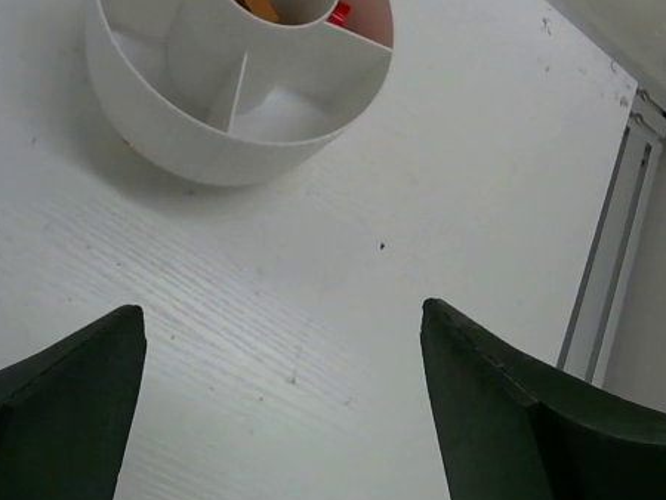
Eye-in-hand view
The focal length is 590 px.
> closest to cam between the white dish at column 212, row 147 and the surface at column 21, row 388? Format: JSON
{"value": "surface at column 21, row 388"}
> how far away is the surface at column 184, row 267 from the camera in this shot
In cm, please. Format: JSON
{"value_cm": 32.4}
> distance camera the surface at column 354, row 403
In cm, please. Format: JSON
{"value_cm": 35.4}
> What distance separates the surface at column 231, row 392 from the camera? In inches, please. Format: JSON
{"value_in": 12.7}
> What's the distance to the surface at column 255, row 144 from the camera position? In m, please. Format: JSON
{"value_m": 0.257}
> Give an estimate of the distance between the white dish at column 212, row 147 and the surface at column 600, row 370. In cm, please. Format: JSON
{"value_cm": 36.1}
